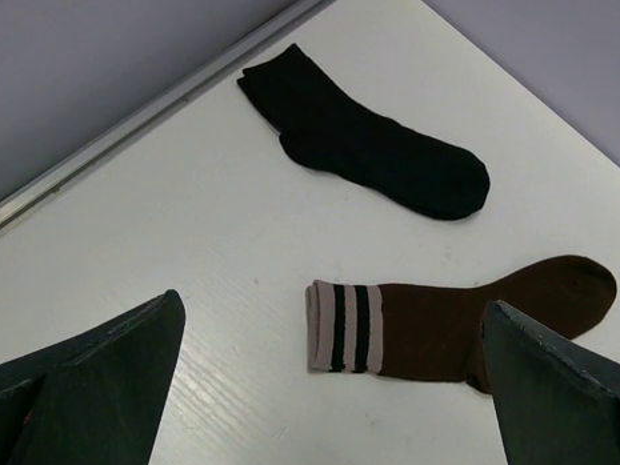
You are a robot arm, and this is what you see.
<question>Which of the surface at <355, 39> and the surface at <140, 127> is at the front, depth-wise?</question>
<answer>The surface at <140, 127> is in front.</answer>
<question>Which of the surface at <260, 80> and the surface at <320, 359> is at the front, depth-wise?</question>
<answer>The surface at <320, 359> is in front.</answer>
<question>For this image, determine the depth of the surface at <235, 11>.</question>
<answer>Around 524 mm.</answer>
<question>Estimate depth: the surface at <246, 105>.</question>
<answer>Looks like 488 mm.</answer>
<question>From the camera's point of view, is the surface at <567, 223> more than 240 mm away? Reply YES or NO.</question>
<answer>YES</answer>
